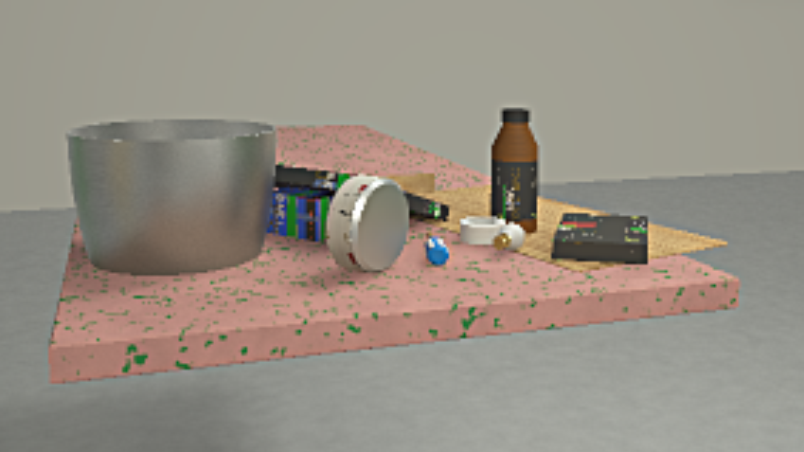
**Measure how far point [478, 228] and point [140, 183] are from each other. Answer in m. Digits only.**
0.326

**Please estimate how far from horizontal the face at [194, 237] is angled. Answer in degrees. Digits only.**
80

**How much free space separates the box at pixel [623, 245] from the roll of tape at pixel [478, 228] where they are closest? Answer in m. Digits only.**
0.054

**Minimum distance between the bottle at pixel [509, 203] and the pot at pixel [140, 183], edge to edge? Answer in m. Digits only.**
0.229

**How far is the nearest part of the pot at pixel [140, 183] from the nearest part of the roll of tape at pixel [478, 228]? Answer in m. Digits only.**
0.190

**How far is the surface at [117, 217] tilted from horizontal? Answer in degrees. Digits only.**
82

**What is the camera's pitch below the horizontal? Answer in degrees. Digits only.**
12

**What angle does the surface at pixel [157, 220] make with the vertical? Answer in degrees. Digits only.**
8

